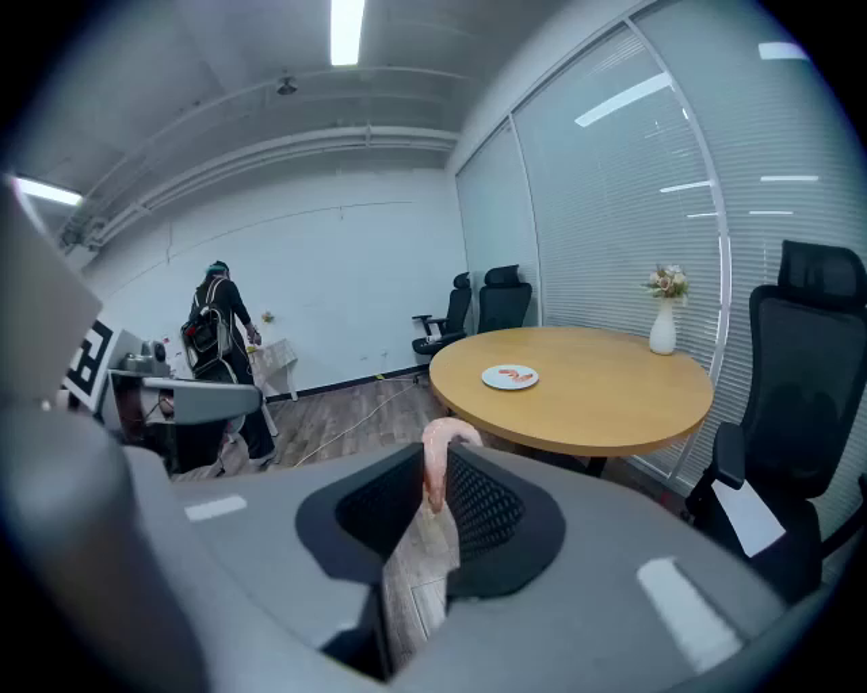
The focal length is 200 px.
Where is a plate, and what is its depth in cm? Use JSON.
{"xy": [510, 378], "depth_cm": 52.0}
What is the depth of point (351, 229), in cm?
198.2
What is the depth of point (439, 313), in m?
2.405
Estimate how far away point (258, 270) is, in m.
1.767
